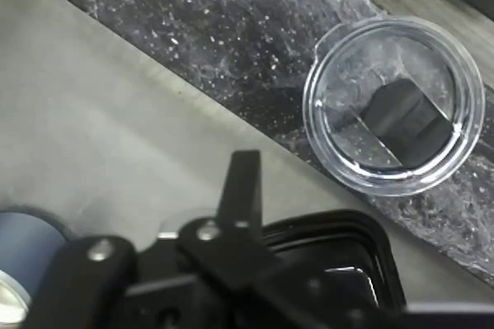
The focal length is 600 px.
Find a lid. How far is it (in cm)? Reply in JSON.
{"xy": [395, 91], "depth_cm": 29.5}
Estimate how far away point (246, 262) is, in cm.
10.4
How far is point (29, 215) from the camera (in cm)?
44.3
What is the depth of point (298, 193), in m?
0.457
